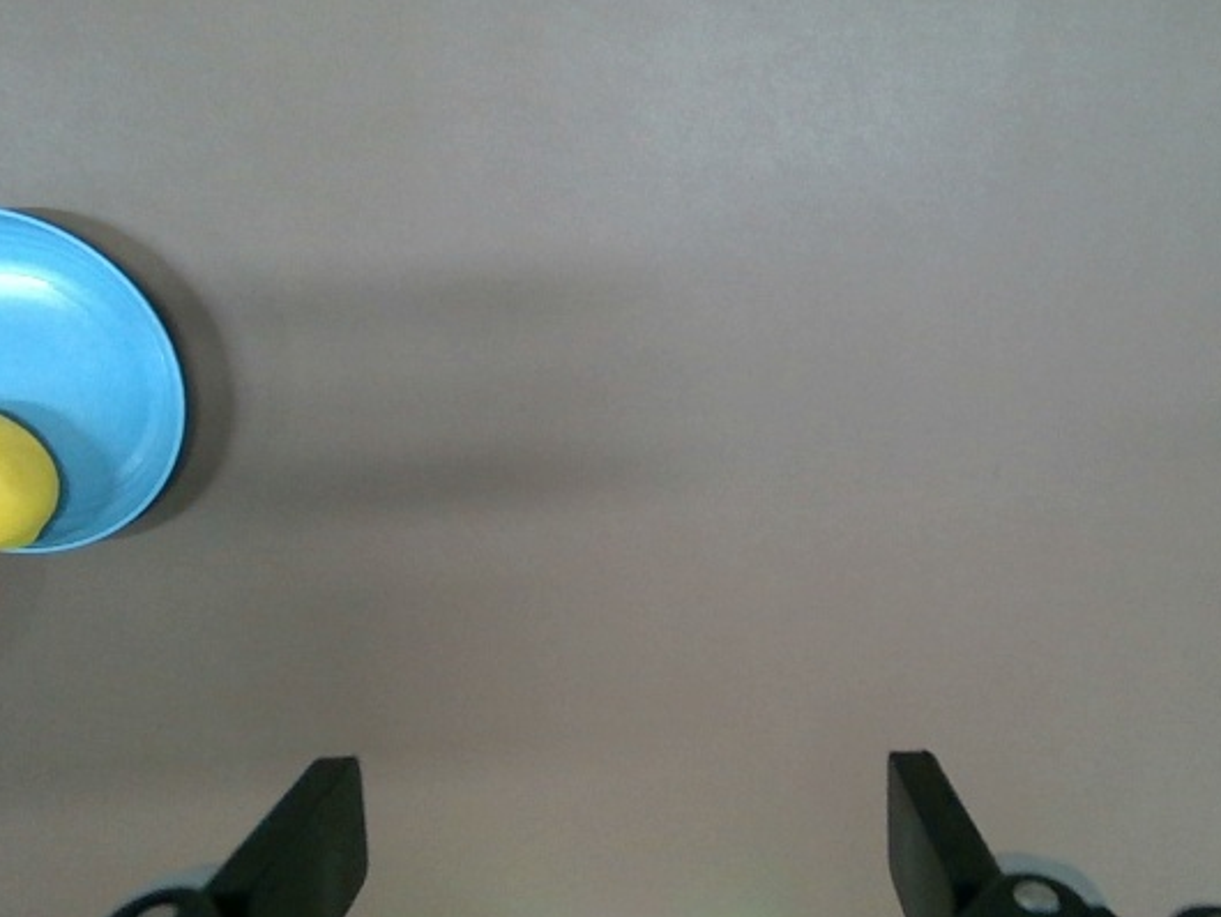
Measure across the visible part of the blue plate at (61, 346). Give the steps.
Physical size ≈ 18.0 cm
Opposite edges: (65, 233), (65, 549)
Apparent size = 549 - 233 = 316 px
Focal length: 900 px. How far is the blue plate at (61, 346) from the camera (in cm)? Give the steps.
Distance from the camera = focal length · physical size / apparent size = 900 · 18.0 / 316 = 51.3 cm
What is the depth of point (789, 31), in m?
0.489
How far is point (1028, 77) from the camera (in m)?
0.502
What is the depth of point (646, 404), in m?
0.541
